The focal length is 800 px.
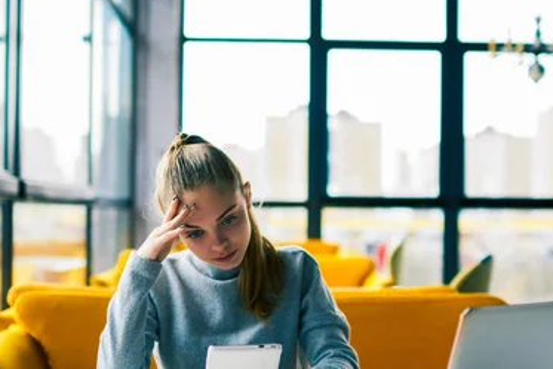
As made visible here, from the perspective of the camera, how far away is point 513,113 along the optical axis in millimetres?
6657

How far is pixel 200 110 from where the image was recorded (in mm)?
6665

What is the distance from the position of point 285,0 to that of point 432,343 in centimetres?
499

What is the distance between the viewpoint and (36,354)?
75.7 inches

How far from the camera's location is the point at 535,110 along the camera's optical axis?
6662 millimetres

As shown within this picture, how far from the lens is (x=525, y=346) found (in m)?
0.98

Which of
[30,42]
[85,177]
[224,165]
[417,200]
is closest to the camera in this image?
[224,165]

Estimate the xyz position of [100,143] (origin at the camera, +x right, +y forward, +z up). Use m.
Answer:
(-1.12, 5.13, 0.26)

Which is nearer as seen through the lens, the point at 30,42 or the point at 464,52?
the point at 30,42

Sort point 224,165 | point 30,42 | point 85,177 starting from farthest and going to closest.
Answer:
point 85,177, point 30,42, point 224,165

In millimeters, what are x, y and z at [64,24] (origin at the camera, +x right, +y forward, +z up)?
(-1078, 4132, 812)

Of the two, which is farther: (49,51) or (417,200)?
(417,200)

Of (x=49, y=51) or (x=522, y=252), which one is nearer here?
(x=49, y=51)

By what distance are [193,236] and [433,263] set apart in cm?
524

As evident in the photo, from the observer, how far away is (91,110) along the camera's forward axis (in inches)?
189

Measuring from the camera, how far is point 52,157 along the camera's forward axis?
12.9 feet

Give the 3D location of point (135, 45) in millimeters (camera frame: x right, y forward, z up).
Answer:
(-1122, 6454, 1108)

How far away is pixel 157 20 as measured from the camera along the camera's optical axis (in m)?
6.49

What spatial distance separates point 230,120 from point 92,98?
204 cm

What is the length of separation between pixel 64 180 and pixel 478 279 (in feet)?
7.11

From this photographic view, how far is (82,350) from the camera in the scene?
194cm

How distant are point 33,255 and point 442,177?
386 centimetres

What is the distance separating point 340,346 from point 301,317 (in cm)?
13
